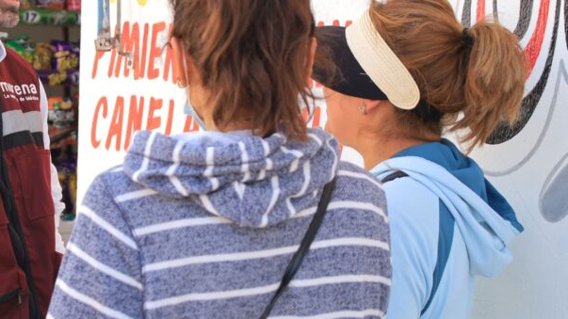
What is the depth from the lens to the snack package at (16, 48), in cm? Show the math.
Edge pixels: (4, 41), (25, 53)
Actual size parallel to the image plane ≈ 15.9 cm
Size in pixels = √((25 - 4)² + (53 - 41)²) = 24 px
Focal length ≈ 850 px
Distance = focal length · actual size / size in pixels = 850 · 15.9 / 24 = 563.1 cm
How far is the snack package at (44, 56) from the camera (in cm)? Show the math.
Edge pixels: (42, 41), (42, 71)
Actual size parallel to the image plane ≈ 19.6 cm
Size in pixels = 71 - 41 = 30 px
Distance = focal length · actual size / size in pixels = 850 · 19.6 / 30 = 555.3 cm
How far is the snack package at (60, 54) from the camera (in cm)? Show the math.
Edge pixels: (61, 41), (64, 72)
Actual size parallel to the image plane ≈ 20.9 cm
Size in pixels = √((64 - 61)² + (72 - 41)²) = 31 px
Distance = focal length · actual size / size in pixels = 850 · 20.9 / 31 = 573.1 cm
